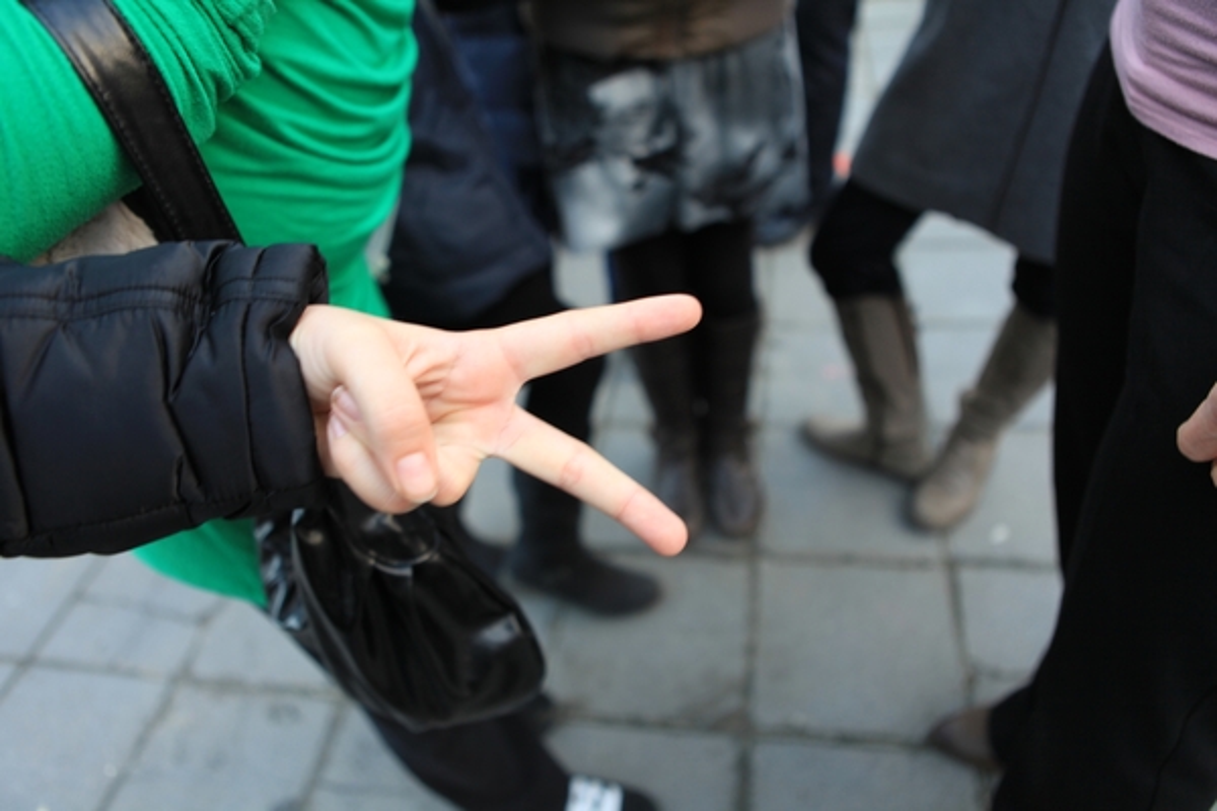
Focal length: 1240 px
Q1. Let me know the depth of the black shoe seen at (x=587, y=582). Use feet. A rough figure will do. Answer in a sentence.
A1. The depth of the black shoe seen at (x=587, y=582) is 6 ft.

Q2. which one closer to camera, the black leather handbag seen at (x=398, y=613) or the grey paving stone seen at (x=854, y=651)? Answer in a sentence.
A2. Of the two, the black leather handbag seen at (x=398, y=613) and the grey paving stone seen at (x=854, y=651), the one nearest the camera is the black leather handbag.

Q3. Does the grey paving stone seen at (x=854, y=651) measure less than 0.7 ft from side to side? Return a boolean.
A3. False

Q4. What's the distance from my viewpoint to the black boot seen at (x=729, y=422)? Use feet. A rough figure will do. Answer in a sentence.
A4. The distance from the camera to the black boot seen at (x=729, y=422) is 7 ft.

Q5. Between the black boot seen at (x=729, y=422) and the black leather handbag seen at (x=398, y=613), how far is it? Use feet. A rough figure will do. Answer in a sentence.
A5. Going straight from the black leather handbag seen at (x=398, y=613) to the black boot seen at (x=729, y=422) covers 3 ft.

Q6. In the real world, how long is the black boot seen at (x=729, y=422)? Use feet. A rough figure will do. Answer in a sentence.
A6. The object referred to as the black boot seen at (x=729, y=422) is roughly 1 ft long.

